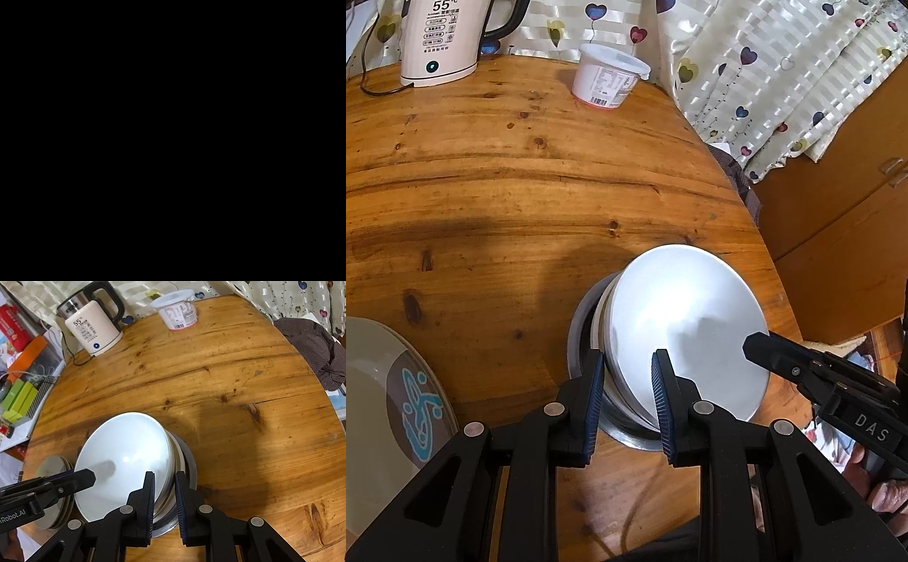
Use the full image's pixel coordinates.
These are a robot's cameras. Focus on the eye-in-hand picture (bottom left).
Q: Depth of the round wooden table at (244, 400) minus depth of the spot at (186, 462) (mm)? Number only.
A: 58
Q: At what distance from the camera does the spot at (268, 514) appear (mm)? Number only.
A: 138
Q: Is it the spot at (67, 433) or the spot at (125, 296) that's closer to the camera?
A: spot at (67, 433)
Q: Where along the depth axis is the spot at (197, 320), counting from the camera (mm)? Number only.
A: 401
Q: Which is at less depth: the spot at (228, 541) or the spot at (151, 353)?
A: spot at (228, 541)
